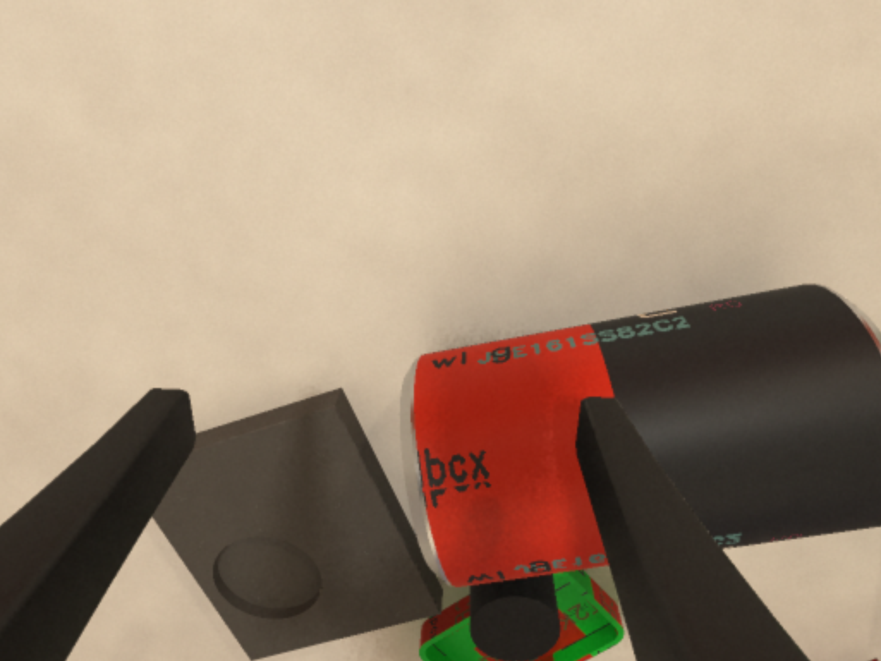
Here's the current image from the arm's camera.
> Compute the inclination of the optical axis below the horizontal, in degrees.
~64°.
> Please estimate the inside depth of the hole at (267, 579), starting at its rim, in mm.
~5 mm.
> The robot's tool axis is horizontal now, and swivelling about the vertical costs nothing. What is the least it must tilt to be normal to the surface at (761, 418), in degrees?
~57°.
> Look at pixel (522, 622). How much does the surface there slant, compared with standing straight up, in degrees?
~90°.
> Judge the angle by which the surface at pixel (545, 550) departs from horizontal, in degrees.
~11°.
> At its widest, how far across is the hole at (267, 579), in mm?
~41 mm.
